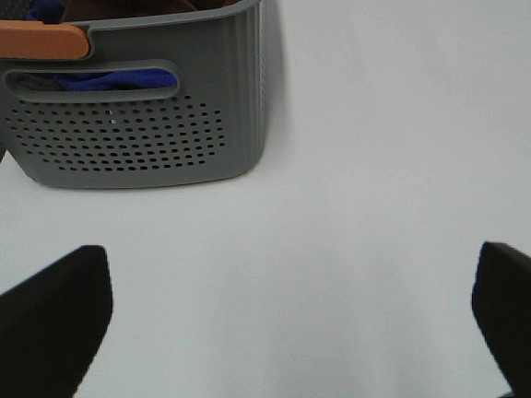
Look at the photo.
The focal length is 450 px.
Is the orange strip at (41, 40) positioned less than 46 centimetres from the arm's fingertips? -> yes
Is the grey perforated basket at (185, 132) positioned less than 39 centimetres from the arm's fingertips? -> yes
